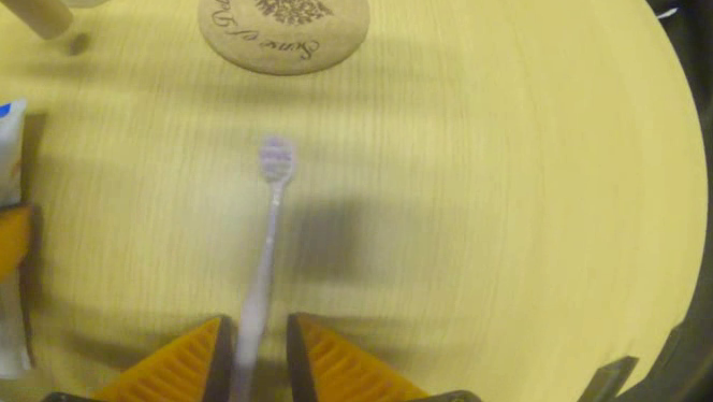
Input: In this picture, how far from the camera is the toothbrush at (260,300)? Roughly is fine.
Output: About 0.15 metres.
Input: Along the viewing direction, how far away is the point at (295,228)? Roughly is fine.
Output: About 0.16 metres.
Input: Compute the depth of the point at (373,296) in camera coordinates. Roughly is fine.
Output: About 0.17 metres.
